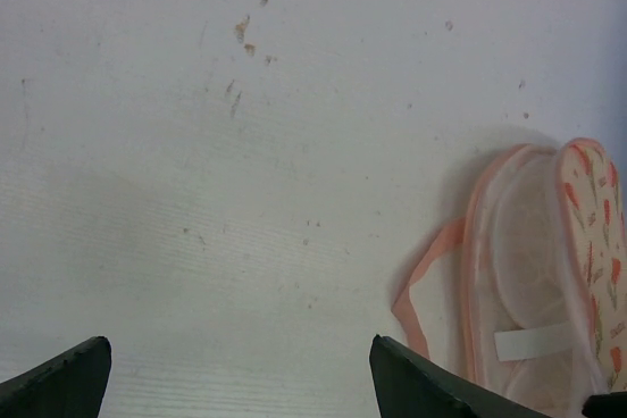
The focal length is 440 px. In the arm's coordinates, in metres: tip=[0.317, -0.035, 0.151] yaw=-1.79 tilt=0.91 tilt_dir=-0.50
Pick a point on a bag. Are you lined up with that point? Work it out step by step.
Bag: pixel (540, 233)
Going straight down, the gripper lands at: (180, 310)
Gap right in the picture ~ 0.270 m
Gap up in the picture ~ 0.057 m
Picture right, in the arm's axes = (cos(yaw), sin(yaw)) = (cos(-1.79), sin(-1.79)) = (-0.217, -0.976)
Picture up, in the arm's axes = (-sin(yaw), cos(yaw)) = (0.976, -0.217)
Move = gap right * picture right + gap up * picture up = 0.270 * (-0.217, -0.976) + 0.057 * (0.976, -0.217) = (-0.003, -0.276) m
Target = tip + move = (0.317, -0.035) + (-0.003, -0.276) = (0.314, -0.311) m
Length of the move = sqrt((-0.003)**2 + (-0.276)**2) = 0.276 m
Lined up (within 0.02 m)? 0.276 >= 0.02, so no
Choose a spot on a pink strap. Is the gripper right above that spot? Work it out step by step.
Pink strap: pixel (449, 239)
Going straight down, the gripper lands at: (180, 310)
Gap right in the picture ~ 0.212 m
Gap up in the picture ~ 0.053 m
Picture right, in the arm's axes = (cos(yaw), sin(yaw)) = (cos(-1.79), sin(-1.79)) = (-0.217, -0.976)
Picture up, in the arm's axes = (-sin(yaw), cos(yaw)) = (0.976, -0.217)
Move = gap right * picture right + gap up * picture up = 0.212 * (-0.217, -0.976) + 0.053 * (0.976, -0.217) = (0.006, -0.218) m
Target = tip + move = (0.317, -0.035) + (0.006, -0.218) = (0.323, -0.253) m
Length of the move = sqrt(0.006**2 + (-0.218)**2) = 0.218 m
Lined up (within 0.02 m)? 0.218 >= 0.02, so no
